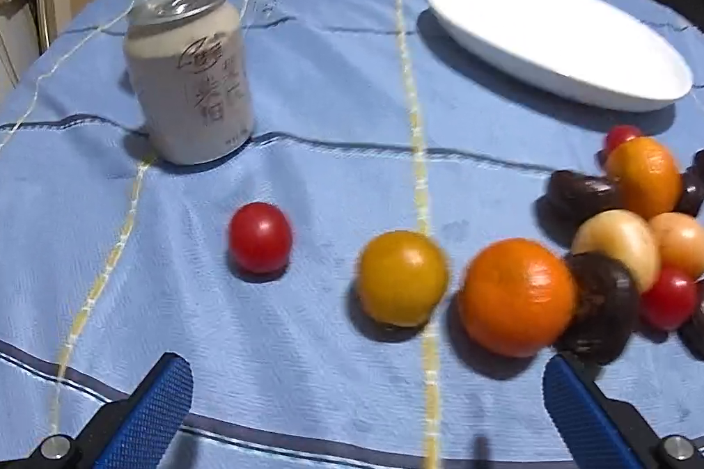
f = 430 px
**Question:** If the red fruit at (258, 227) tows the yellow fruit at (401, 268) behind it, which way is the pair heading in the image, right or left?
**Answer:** left

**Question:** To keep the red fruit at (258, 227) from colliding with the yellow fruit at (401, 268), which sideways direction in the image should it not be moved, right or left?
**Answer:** right

